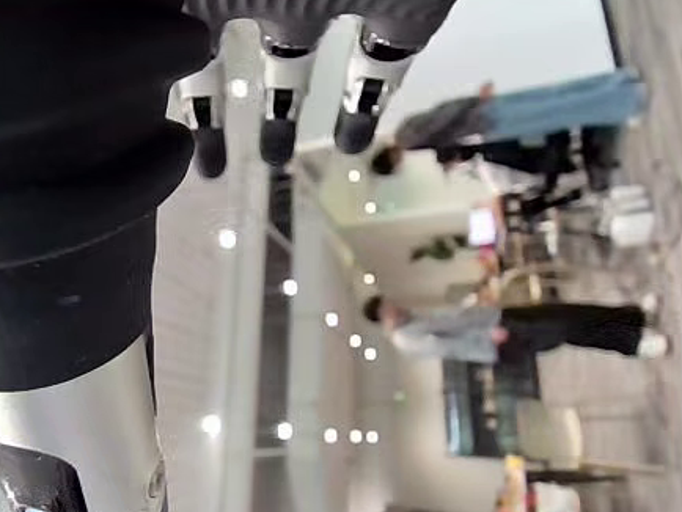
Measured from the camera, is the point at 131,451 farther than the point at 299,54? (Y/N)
N
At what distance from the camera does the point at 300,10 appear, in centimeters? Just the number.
8.7
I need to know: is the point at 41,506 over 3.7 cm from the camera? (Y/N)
Y
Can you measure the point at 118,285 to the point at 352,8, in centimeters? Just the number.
6.5
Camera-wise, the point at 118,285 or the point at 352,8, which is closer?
point at 118,285
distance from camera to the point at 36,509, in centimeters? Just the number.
7.3
